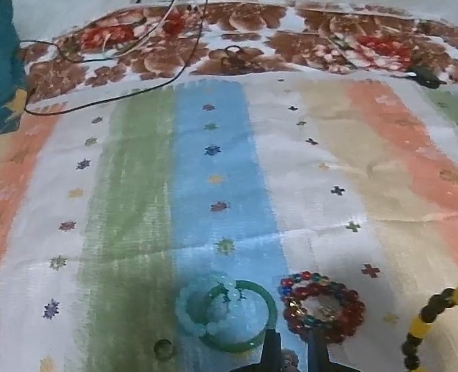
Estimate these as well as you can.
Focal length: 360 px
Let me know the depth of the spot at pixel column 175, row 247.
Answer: Approximately 14.7 in.
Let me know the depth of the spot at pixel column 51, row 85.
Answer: Approximately 28.0 in.
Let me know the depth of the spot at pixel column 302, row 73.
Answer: Approximately 27.7 in.
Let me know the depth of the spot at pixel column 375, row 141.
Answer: Approximately 20.3 in.
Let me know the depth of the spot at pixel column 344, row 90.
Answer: Approximately 25.5 in.
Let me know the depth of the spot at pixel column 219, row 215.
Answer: Approximately 15.9 in.
